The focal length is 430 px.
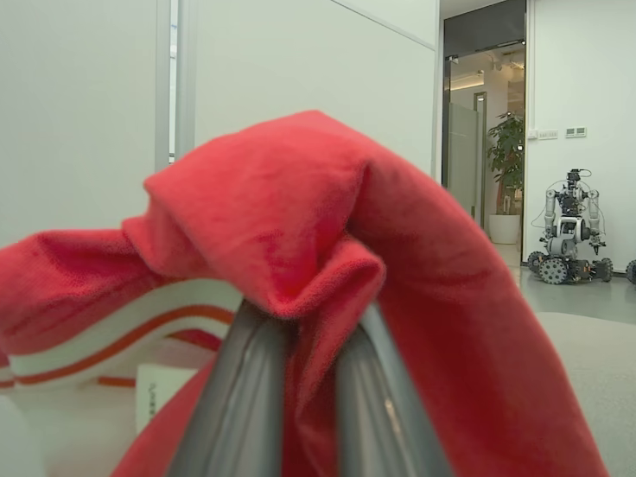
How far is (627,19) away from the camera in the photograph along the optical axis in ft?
11.184

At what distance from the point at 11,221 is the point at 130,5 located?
43.8cm

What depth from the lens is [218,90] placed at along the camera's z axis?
878mm

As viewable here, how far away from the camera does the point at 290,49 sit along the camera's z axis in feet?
3.303

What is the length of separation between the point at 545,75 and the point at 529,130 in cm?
52.3

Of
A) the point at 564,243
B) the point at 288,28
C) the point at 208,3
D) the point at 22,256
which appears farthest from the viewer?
the point at 564,243

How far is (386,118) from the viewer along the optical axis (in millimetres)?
1295

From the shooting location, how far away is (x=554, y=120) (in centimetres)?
388.1

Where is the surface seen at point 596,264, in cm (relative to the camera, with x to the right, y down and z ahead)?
(222.5, 20.6, 345.5)

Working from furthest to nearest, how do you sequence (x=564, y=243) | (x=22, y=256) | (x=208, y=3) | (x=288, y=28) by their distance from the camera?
1. (x=564, y=243)
2. (x=288, y=28)
3. (x=208, y=3)
4. (x=22, y=256)

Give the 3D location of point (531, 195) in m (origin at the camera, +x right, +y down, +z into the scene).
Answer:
(2.016, -0.411, 4.051)

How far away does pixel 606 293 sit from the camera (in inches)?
127.16

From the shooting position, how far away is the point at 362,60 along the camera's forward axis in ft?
3.917

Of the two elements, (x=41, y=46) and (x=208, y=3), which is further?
(x=208, y=3)

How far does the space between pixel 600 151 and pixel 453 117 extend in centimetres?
152.1

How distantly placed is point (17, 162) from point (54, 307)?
710mm

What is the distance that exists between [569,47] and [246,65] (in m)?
3.957

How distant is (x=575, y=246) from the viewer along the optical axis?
3.490 metres

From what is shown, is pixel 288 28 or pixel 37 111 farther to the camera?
pixel 288 28

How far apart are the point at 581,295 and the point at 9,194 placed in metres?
3.530

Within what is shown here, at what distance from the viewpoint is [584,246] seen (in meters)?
3.515

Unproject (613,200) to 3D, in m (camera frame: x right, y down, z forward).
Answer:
(2.465, -0.317, 3.566)

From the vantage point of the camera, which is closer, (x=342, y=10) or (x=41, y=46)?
(x=41, y=46)
